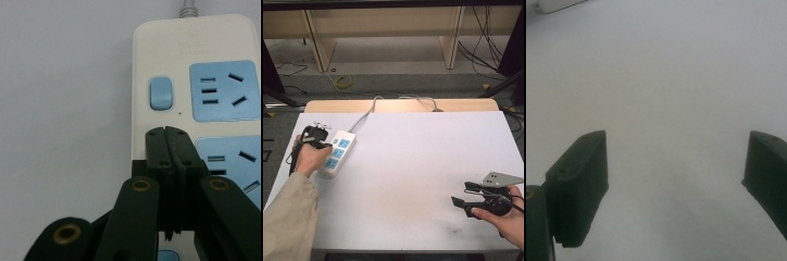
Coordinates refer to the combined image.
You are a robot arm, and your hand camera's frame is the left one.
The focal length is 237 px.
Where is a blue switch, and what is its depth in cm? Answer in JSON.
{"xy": [161, 93], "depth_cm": 12.3}
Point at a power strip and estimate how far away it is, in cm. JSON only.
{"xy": [219, 43], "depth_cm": 13.1}
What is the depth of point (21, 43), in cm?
18.5
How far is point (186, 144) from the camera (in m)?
0.086
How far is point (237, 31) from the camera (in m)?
0.132
